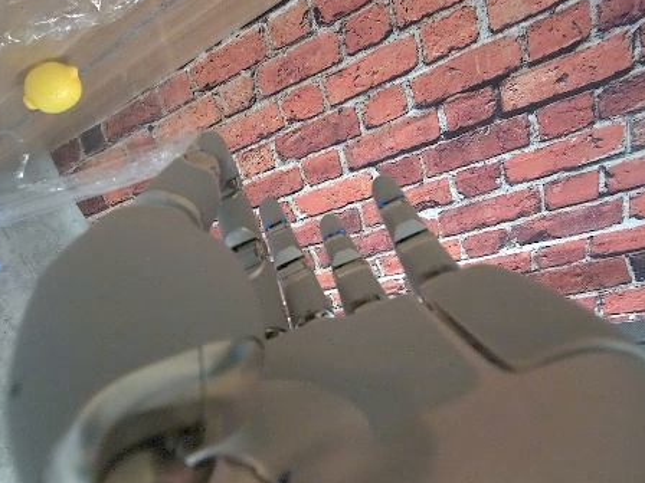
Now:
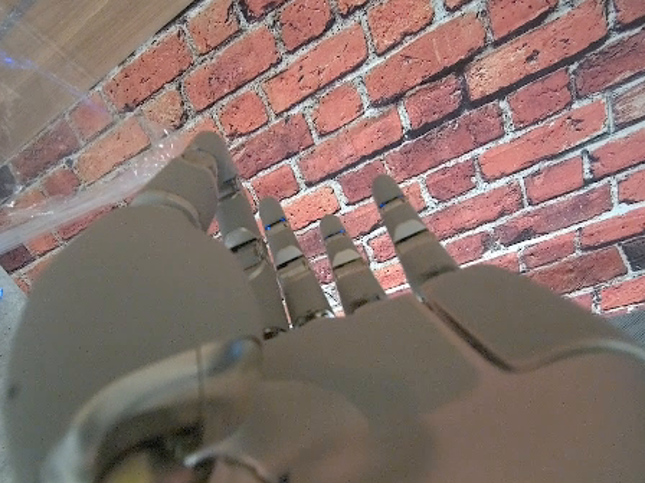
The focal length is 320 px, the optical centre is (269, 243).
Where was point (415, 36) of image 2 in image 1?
[460, 51]
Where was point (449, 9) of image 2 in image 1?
[493, 31]
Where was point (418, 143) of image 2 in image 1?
[451, 143]
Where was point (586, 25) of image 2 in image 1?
[613, 56]
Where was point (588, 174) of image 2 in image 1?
[603, 188]
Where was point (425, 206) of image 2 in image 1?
[451, 200]
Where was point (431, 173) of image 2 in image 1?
[460, 171]
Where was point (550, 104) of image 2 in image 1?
[574, 121]
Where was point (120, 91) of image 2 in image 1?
[203, 73]
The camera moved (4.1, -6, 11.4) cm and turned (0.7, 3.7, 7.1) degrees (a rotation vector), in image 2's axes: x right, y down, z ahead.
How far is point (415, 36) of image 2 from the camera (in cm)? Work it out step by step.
In image 1: (460, 51)
Lens distortion: small, but non-square pixels can throw off triangulation
Estimated depth ≈ 50.6 cm
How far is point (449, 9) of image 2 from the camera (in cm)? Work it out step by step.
In image 1: (493, 31)
Lens distortion: small, but non-square pixels can throw off triangulation
Estimated depth ≈ 48.6 cm
